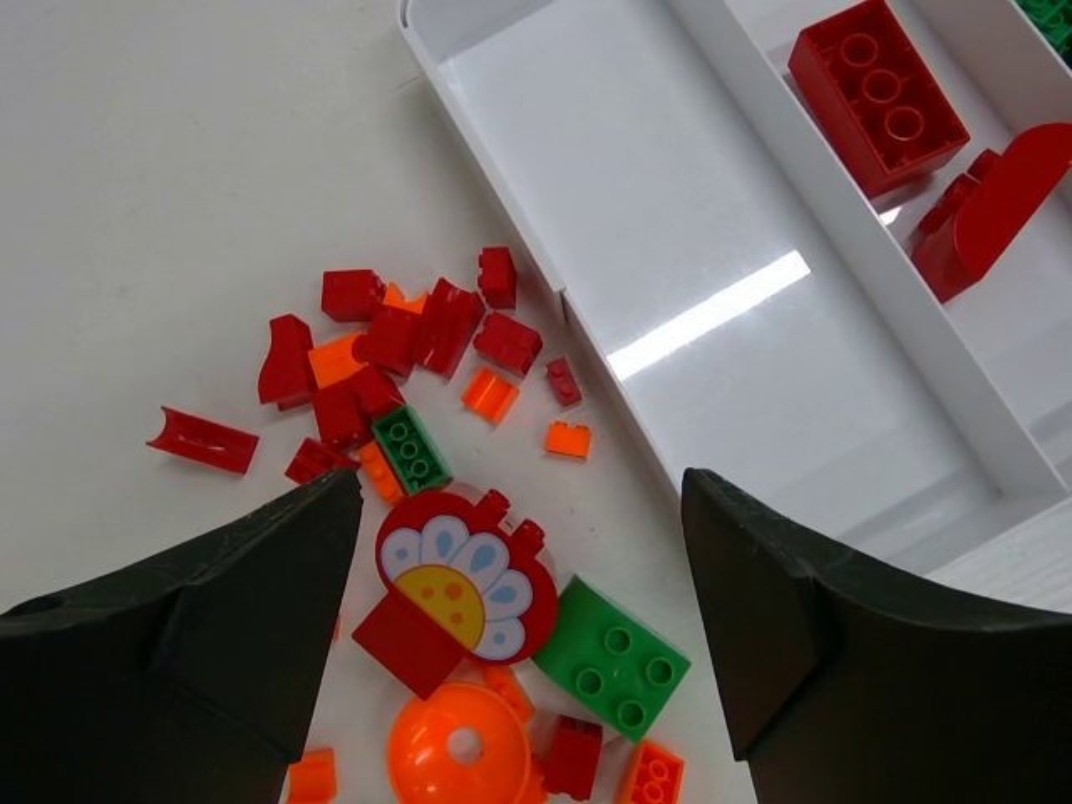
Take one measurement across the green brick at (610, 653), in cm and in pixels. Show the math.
Real size ≈ 3.1 cm
Opposite edges: (577, 699), (635, 620)
Size in the image = √((635 − 577)² + (699 − 620)²) = 98 px
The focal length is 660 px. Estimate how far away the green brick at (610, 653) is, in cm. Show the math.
Distance from the camera = focal length × real size ÷ size in the image = 660 × 3.1 ÷ 98 = 20.9 cm
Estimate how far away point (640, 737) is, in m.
0.21
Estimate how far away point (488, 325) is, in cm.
24.1
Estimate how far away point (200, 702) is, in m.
0.08
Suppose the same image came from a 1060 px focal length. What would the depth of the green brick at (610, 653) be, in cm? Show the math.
Distance from the camera = focal length × real size ÷ size in the image = 1060 × 3.1 ÷ 98 = 33.5 cm
